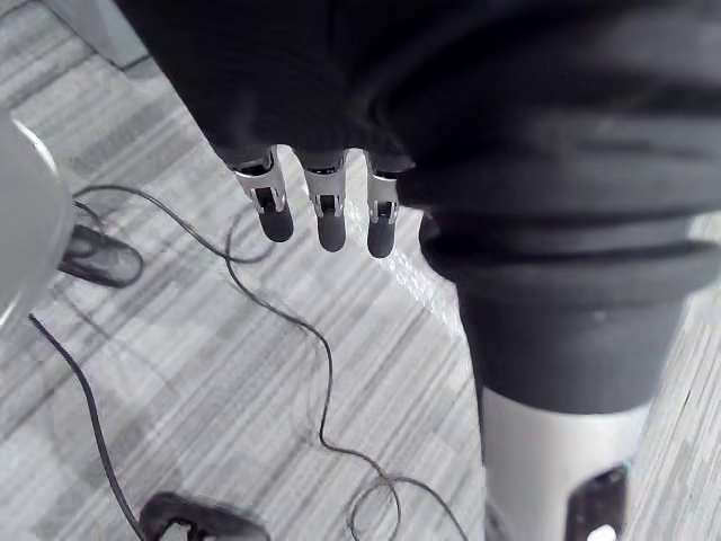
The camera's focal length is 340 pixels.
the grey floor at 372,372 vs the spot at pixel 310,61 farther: The grey floor at 372,372
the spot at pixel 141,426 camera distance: 55 centimetres
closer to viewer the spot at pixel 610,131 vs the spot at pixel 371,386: The spot at pixel 610,131
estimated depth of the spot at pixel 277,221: 17 centimetres
